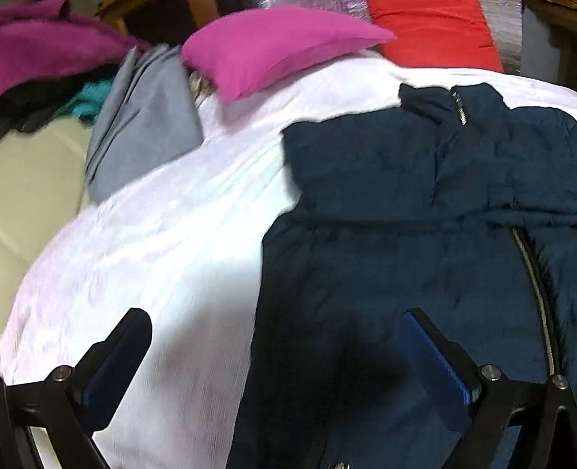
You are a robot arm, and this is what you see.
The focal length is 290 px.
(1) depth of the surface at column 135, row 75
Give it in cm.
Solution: It's about 56.2 cm away.
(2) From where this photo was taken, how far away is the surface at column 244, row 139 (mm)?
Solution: The surface at column 244, row 139 sits about 514 mm away.
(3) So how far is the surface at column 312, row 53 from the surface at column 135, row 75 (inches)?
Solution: Just about 17.0 in.
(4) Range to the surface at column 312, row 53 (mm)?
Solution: About 488 mm.
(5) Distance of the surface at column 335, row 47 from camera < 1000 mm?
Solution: Yep
